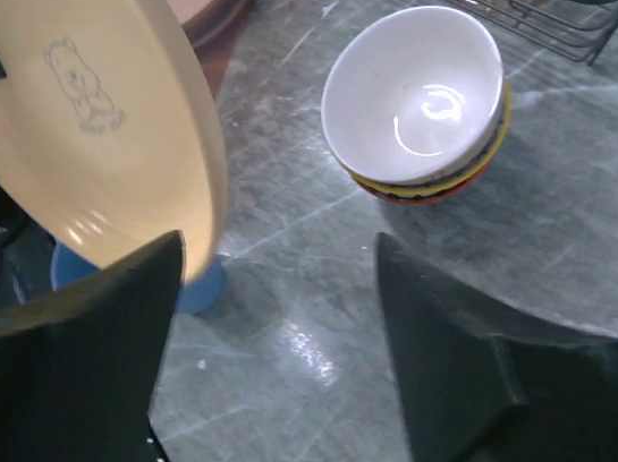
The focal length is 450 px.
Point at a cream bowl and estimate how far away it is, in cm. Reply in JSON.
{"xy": [415, 90], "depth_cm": 32.5}
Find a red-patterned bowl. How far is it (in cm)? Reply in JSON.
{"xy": [409, 199], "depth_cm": 31.5}
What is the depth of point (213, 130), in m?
0.152
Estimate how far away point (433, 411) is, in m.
0.085
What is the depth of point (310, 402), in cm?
35.1
